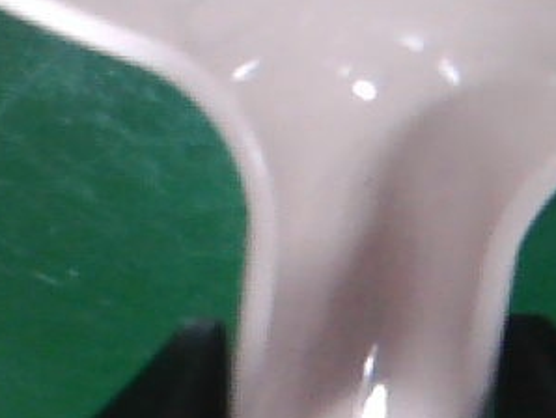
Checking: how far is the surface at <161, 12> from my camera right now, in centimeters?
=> 11.8
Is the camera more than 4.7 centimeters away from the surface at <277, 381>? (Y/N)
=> Y
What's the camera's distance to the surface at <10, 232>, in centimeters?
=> 20.1
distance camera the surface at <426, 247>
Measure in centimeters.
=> 11.3
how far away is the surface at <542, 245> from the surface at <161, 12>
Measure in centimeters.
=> 9.9
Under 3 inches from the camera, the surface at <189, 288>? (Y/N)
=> N
